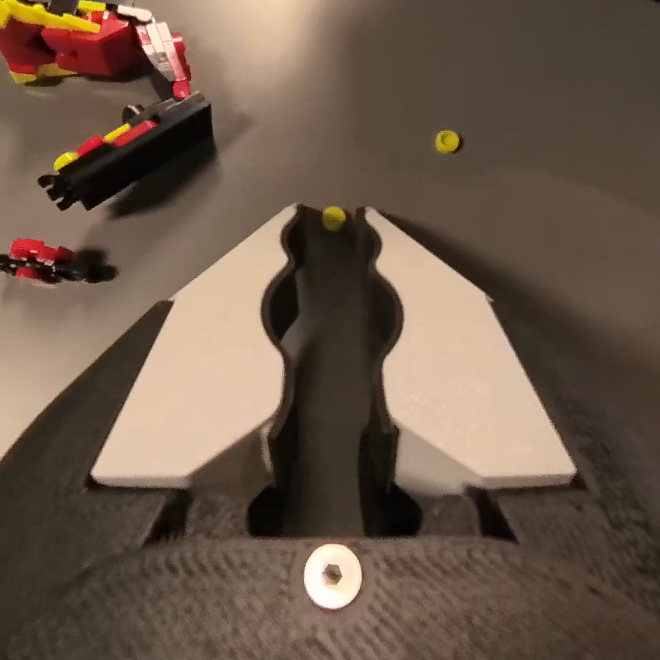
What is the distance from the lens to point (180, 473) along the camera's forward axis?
0.068 m

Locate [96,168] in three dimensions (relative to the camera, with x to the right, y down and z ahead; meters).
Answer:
(-0.067, -0.048, 0.129)

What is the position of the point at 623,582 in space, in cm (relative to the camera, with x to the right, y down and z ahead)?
(3.4, 2.8, 5.8)

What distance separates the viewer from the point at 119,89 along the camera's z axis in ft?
0.510

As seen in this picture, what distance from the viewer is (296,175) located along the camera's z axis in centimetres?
15.3

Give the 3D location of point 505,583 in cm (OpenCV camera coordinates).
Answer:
(1.9, 2.6, 5.4)

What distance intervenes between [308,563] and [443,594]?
0.048 feet

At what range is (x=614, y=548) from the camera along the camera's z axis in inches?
2.40

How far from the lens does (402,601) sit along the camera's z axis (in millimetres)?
53

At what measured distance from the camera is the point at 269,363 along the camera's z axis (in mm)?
83

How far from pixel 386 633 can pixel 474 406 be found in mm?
35

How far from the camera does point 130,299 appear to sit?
14.7 cm

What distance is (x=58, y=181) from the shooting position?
127 mm

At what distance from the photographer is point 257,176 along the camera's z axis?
0.152m
